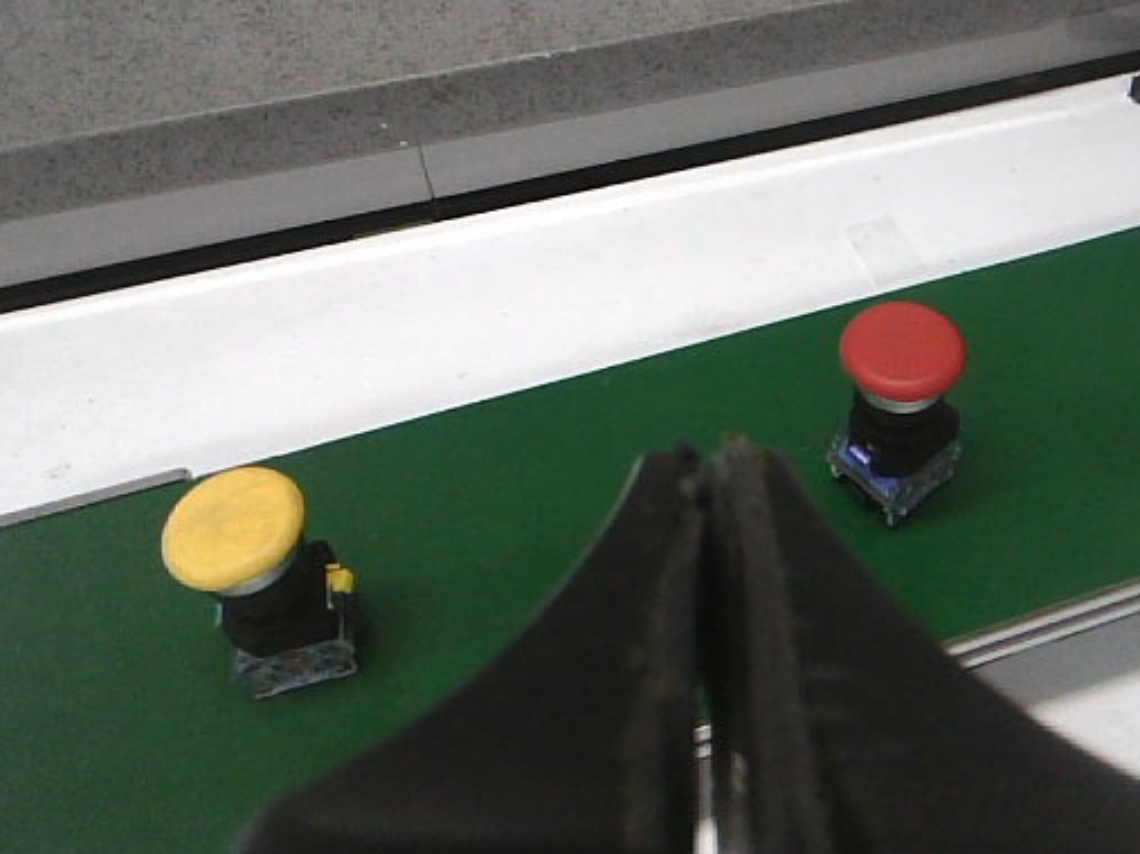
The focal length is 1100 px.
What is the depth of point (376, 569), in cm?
37.7
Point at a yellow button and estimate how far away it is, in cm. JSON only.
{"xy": [234, 529], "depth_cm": 30.7}
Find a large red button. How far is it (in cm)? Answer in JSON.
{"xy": [902, 349], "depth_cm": 34.4}
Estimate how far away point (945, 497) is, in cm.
38.3
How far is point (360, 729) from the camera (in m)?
0.337
